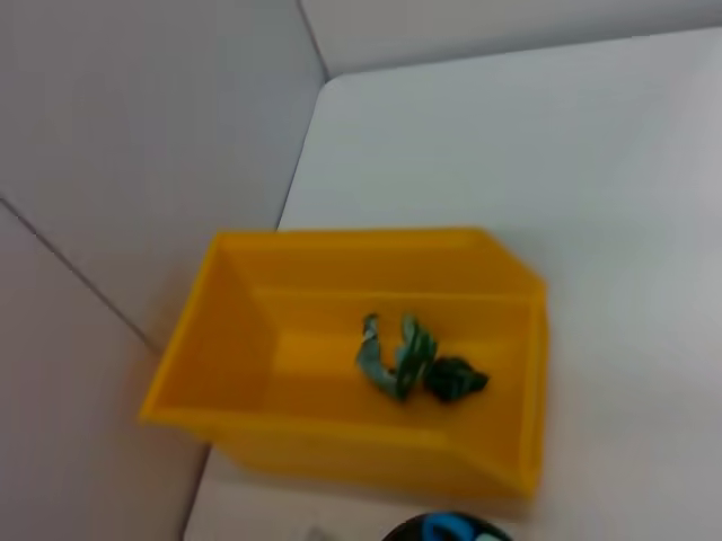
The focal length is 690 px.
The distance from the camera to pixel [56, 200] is 38.0 centimetres.
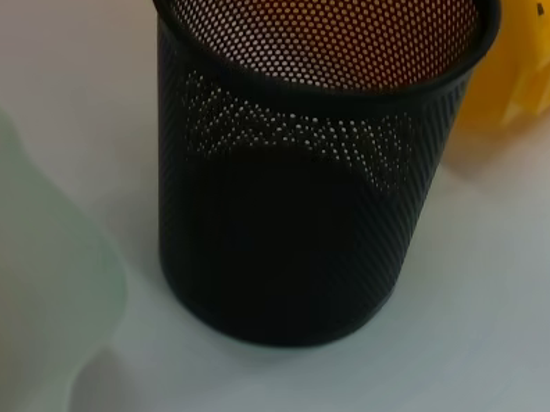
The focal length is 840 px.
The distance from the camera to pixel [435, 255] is 28.8 centimetres.
